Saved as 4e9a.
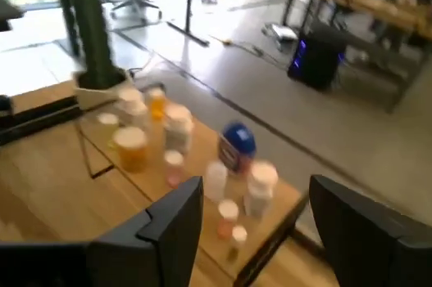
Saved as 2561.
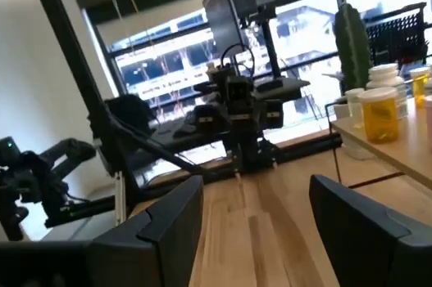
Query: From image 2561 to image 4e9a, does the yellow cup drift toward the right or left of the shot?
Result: left
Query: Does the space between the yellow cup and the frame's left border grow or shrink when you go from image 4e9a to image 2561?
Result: grow
